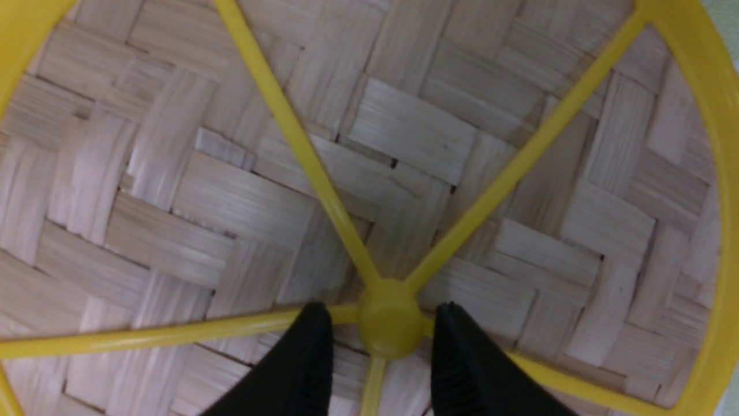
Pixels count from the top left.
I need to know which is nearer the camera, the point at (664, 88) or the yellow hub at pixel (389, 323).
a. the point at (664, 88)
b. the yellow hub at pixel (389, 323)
b
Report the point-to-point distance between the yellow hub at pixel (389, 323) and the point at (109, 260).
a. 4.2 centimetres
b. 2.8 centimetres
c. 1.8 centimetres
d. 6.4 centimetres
d
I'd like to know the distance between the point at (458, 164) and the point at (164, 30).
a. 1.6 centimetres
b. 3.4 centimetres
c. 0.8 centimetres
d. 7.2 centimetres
d
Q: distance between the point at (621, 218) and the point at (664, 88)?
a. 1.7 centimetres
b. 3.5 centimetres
b
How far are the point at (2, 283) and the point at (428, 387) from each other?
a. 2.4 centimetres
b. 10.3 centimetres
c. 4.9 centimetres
b
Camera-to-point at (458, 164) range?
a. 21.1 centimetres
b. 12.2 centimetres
b
